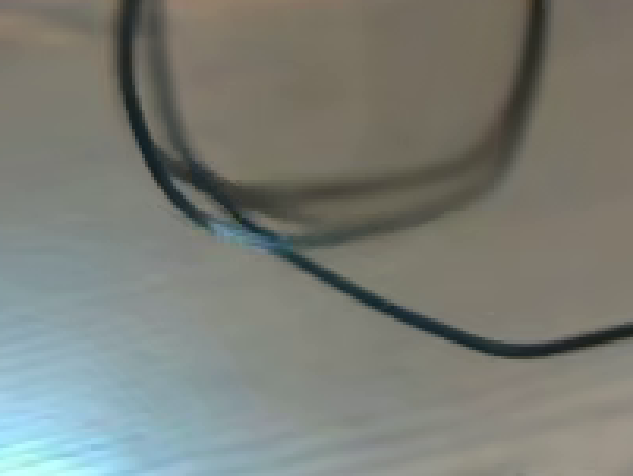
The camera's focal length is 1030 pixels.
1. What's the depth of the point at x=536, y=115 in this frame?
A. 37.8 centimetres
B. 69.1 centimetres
A
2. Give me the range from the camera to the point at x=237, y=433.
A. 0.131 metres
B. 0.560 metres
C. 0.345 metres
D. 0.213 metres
C
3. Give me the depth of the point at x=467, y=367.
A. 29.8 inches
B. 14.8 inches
B
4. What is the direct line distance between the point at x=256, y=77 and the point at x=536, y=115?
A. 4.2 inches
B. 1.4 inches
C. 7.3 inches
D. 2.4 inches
A
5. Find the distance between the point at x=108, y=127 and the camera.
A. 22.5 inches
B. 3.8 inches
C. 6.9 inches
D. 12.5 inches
D
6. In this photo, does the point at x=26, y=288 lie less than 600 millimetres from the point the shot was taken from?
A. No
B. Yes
B
